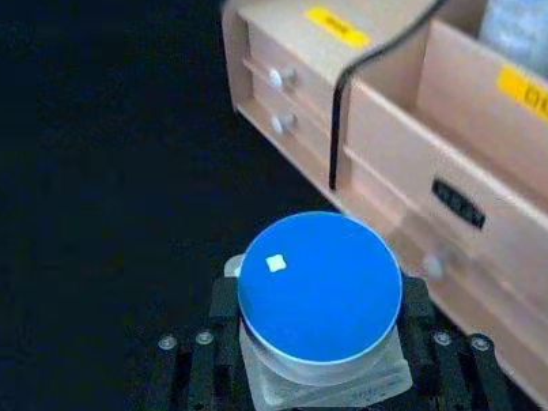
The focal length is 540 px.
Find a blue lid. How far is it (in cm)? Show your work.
Pixel: (320, 285)
Opposite edges: (238, 288), (401, 288)
Size in the image = 401 - 238 = 163 px
Physical size ≈ 4.6 cm
Distance = focal length × physical size / size in the image = 540 × 4.6 / 163 = 15.2 cm
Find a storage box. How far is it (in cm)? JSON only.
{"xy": [359, 119], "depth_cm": 28.4}
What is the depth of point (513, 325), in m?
0.26
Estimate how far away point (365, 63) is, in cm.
27.8
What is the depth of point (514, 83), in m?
0.26
